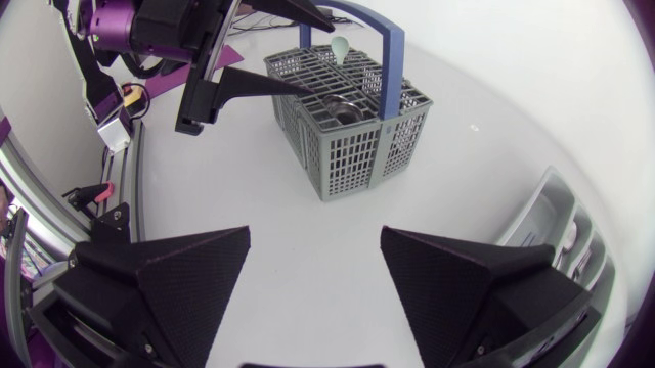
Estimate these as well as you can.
Answer this for the image: the cutlery basket located at (x=352, y=138) closer to the camera than the pale spoon located at (x=338, y=46)?
1. Yes
2. No
1
Is pixel (x=178, y=146) nearer than 200 millimeters to the camera or not?
1. Yes
2. No
2
What distance is pixel (x=231, y=321) from the camera at?
1. 199 millimeters
2. 113 millimeters
1
Under 300 millimeters from the camera, pixel (x=380, y=52)?
1. No
2. Yes
1
Which of pixel (x=220, y=41) and pixel (x=349, y=259) is at the front, depth-wise?
1. pixel (x=220, y=41)
2. pixel (x=349, y=259)
1
What's the distance from my viewpoint to pixel (x=249, y=274)?
1. 237 millimeters
2. 111 millimeters
1
Estimate depth: pixel (x=294, y=142).
1. 335 millimeters
2. 169 millimeters
1
How far are the pale spoon located at (x=338, y=46) and pixel (x=349, y=259) from each other?
1. 142 millimeters
2. 77 millimeters
3. 263 millimeters
4. 485 millimeters
3
